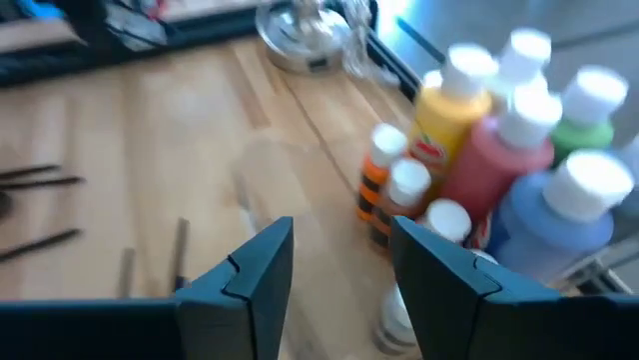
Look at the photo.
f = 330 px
[request] A mislabeled point sits on the white cap seen at (591, 183) although it was supposed to mark the yellow bottle seen at (453, 104). Is the mistake an offset to the left or right?
[reply] right
[request] Which direction, right or left, would the yellow bottle seen at (453, 104) need to go to end up on the other side of the white cap seen at (591, 183) as seen by the camera?
[reply] right
[request] If the gripper moved a little to the left in this view, would it get closer to the orange bottle seen at (389, 145)?
[reply] no
